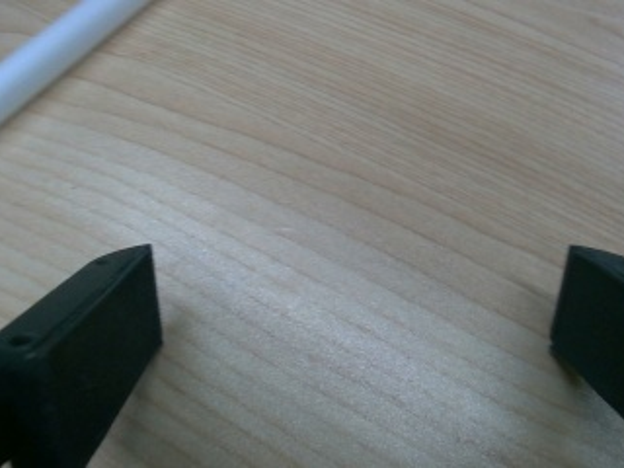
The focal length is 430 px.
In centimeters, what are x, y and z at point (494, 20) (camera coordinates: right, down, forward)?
(6.3, -7.4, 14.4)

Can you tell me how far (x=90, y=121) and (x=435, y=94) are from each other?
10.5 cm

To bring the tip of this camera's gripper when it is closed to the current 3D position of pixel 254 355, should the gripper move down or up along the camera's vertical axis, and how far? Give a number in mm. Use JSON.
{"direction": "down", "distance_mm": 21}

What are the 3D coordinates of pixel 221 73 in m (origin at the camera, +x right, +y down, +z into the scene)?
(-0.029, -0.052, 0.136)

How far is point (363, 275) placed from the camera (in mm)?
103

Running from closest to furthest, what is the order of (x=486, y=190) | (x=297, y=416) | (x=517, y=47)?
1. (x=297, y=416)
2. (x=486, y=190)
3. (x=517, y=47)

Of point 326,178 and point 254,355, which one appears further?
point 326,178

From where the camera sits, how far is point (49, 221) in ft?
0.370

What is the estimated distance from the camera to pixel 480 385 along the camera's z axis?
91mm

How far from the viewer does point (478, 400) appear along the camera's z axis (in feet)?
0.296

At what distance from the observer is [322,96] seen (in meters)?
0.130

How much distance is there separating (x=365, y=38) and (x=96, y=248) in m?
0.106

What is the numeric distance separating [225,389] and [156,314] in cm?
2.3

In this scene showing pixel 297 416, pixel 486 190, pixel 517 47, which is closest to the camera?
pixel 297 416

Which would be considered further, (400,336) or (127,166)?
(127,166)

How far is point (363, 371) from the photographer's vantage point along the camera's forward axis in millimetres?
94

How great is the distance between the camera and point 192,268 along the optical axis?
105mm

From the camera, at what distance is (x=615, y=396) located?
71 mm

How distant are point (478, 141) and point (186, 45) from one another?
3.93 inches

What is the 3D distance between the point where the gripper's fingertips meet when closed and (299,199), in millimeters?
21

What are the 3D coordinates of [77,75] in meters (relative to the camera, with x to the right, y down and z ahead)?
(-0.076, -0.052, 0.138)

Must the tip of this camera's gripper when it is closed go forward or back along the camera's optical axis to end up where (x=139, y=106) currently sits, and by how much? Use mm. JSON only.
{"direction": "forward", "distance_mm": 18}

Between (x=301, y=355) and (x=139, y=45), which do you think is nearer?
(x=301, y=355)

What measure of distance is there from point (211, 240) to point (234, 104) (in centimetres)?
4.7

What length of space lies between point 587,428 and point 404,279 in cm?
4.8

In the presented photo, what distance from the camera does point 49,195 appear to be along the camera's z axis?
0.382 feet

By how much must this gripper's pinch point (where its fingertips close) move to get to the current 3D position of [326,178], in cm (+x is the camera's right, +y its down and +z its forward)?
(-0.6, -2.2, 0.4)
